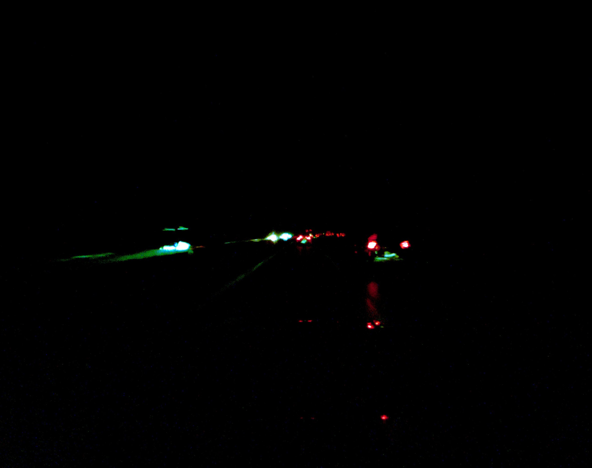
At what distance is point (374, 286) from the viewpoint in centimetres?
646

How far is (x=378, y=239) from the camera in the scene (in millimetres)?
8443

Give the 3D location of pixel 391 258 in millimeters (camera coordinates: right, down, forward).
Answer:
(3346, 925, 8142)

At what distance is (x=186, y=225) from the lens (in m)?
31.6

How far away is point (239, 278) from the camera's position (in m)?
7.94

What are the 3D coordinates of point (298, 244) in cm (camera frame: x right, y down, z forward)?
(-21, 150, 2890)

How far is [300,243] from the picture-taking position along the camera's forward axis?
28913 mm

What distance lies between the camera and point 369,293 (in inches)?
230

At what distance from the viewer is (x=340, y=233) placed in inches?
2850

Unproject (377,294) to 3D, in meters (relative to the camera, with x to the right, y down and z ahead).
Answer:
(2.01, 1.59, 5.72)

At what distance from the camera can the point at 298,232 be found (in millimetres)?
28834

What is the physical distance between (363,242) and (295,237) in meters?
18.6

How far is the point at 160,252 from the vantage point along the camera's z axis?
8217mm

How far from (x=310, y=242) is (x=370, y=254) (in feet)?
67.1
